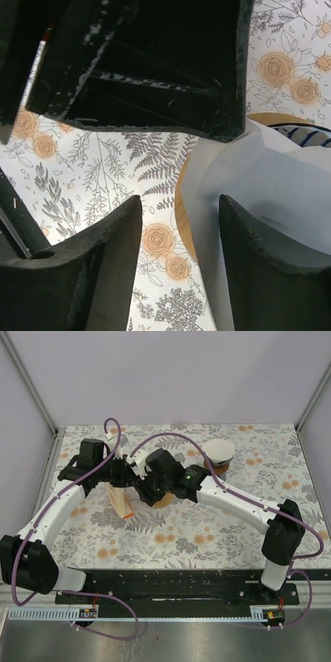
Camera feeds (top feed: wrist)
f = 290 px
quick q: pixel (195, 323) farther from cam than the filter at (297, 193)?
Yep.
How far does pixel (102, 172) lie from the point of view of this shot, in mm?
346mm.
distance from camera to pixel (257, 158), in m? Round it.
0.13m.
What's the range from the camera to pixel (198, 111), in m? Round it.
0.11m.
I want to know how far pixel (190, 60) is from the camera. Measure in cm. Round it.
8cm.
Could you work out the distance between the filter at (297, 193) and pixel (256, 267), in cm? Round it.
6cm.
